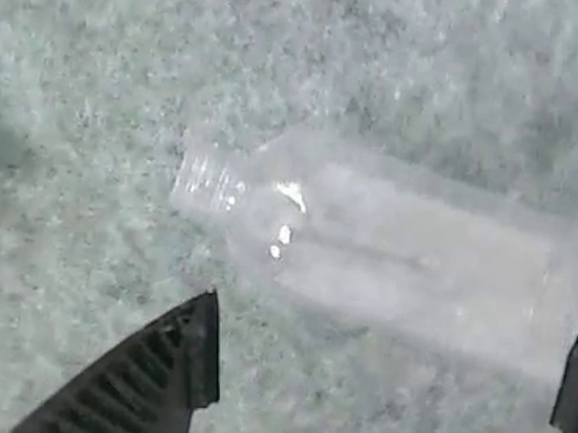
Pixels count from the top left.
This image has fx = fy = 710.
| 3D dist the point at x=451, y=107 to the point at x=192, y=185 | 72mm |
| 3D dist the point at x=16, y=352 to the point at x=322, y=135 | 108mm |
| 3D dist the point at x=123, y=223 to the point at x=498, y=40 | 110mm |
| the point at x=123, y=223 z-depth | 193mm |
| camera range to the point at x=322, y=135 | 187mm |
